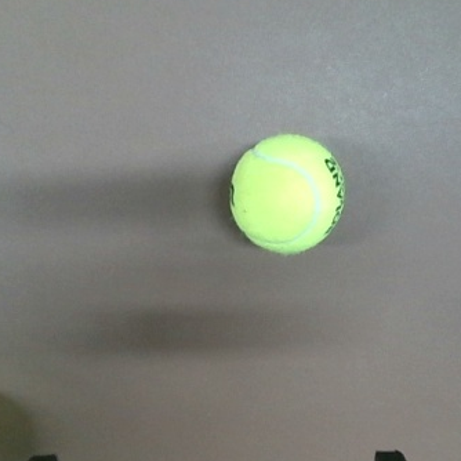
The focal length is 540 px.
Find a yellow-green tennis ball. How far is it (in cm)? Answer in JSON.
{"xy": [287, 182], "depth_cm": 28.5}
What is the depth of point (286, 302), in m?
0.362
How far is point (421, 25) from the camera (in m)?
0.319
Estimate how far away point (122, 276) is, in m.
0.360
